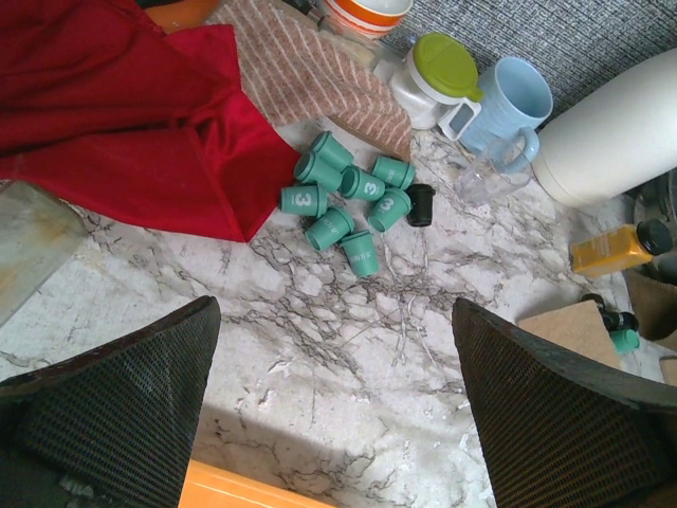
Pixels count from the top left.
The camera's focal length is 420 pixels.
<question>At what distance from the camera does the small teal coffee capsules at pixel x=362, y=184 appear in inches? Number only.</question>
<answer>16.8</answer>
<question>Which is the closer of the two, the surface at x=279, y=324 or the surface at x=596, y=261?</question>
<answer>surface at x=279, y=324</answer>
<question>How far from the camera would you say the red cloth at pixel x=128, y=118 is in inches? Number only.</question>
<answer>14.0</answer>
